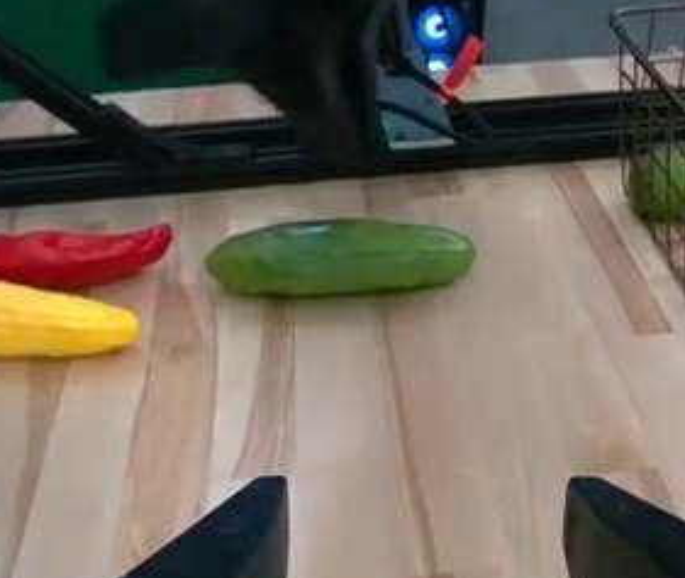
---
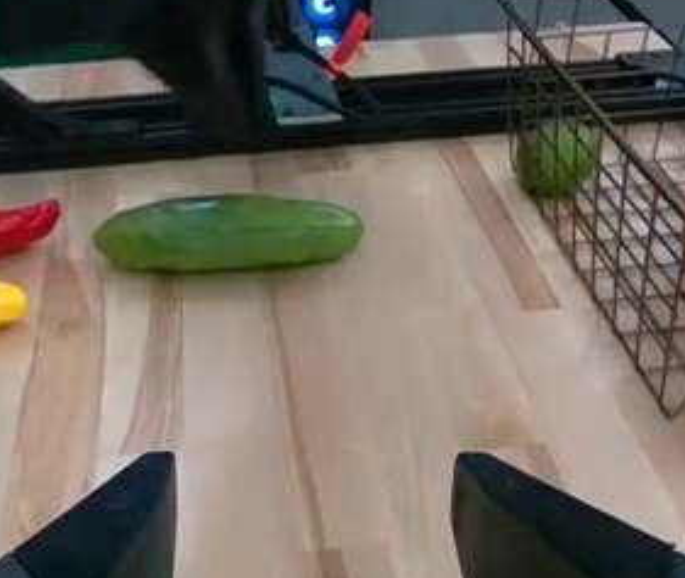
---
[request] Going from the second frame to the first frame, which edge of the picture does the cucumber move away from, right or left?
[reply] left
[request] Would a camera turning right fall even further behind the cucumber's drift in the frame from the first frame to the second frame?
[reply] yes
